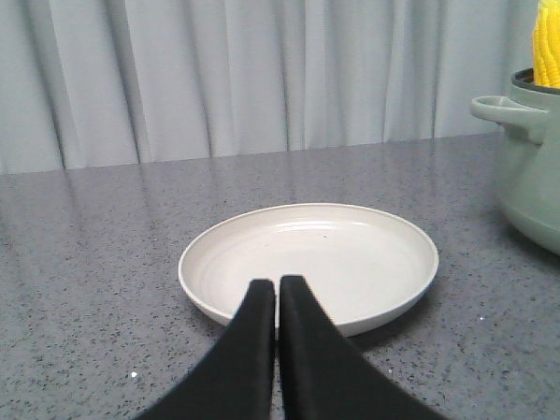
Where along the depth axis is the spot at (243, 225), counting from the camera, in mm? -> 435 mm
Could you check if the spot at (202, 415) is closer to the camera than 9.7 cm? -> yes
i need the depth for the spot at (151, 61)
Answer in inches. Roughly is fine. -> 28 in
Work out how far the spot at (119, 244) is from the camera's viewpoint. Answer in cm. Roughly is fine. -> 47 cm
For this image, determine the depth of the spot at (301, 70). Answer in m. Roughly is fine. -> 0.74 m
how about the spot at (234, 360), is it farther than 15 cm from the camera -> no
